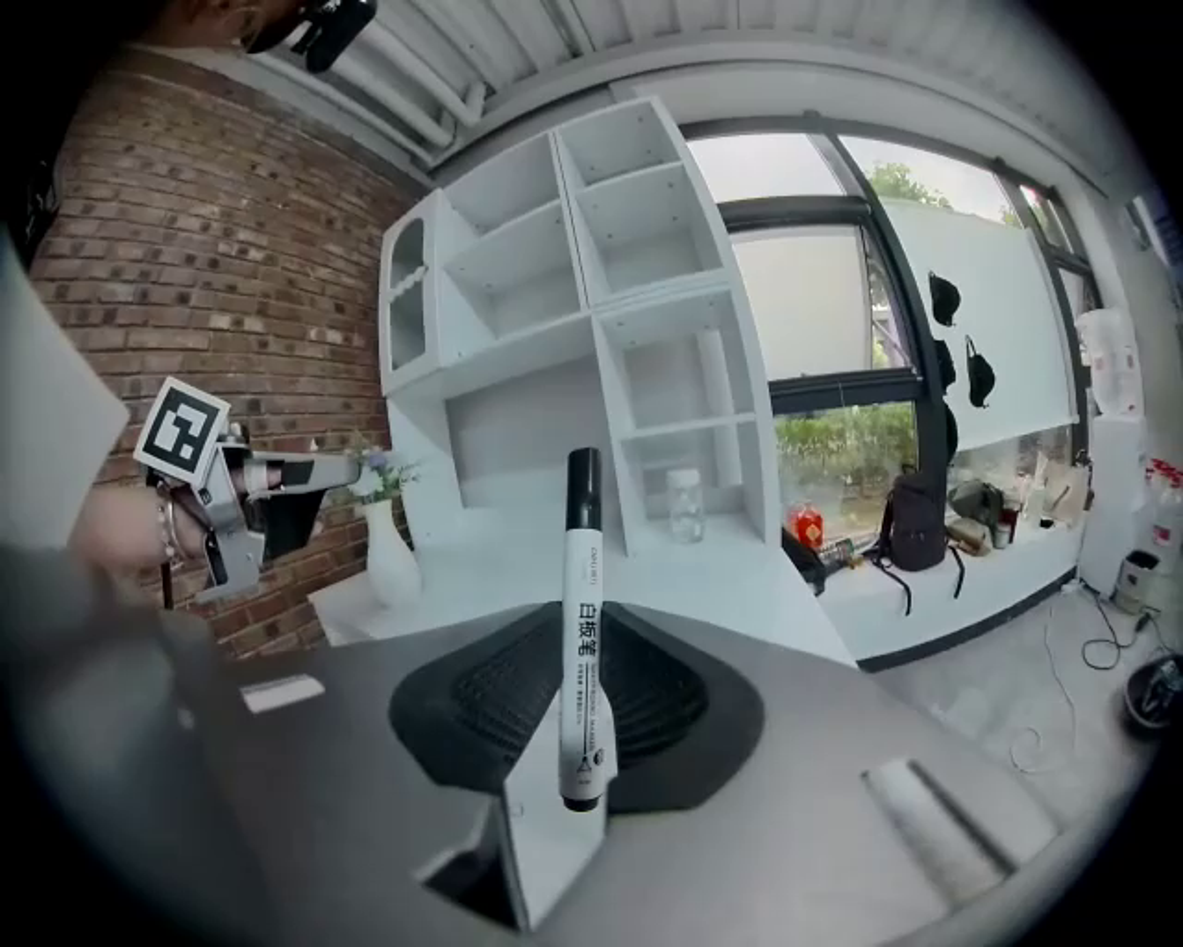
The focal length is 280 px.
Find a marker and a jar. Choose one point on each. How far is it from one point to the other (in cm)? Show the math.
Marker: pixel (581, 718), depth: about 9.0 cm
Jar: pixel (684, 485), depth: about 51.9 cm
Difference in the image plane: about 20.0 cm
Depth difference = 51.9 - 9.0 = 42.9 cm
Distance = sqrt(difference in the image plane^2 + depth difference^2) = sqrt(20.0^2 + 42.9^2) = 47.3 cm
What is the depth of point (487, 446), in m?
1.004
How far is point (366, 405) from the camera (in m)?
0.800
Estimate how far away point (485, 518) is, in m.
0.942
